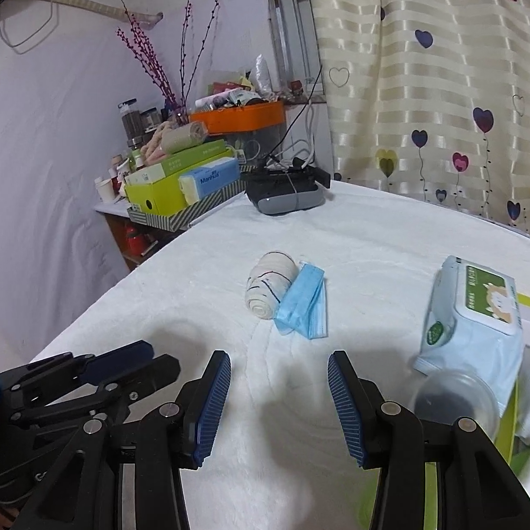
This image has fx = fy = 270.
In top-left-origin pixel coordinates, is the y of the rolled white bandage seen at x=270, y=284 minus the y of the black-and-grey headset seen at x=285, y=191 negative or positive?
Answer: Positive.
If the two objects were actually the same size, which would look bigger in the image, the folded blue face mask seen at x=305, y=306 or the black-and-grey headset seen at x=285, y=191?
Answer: The folded blue face mask.
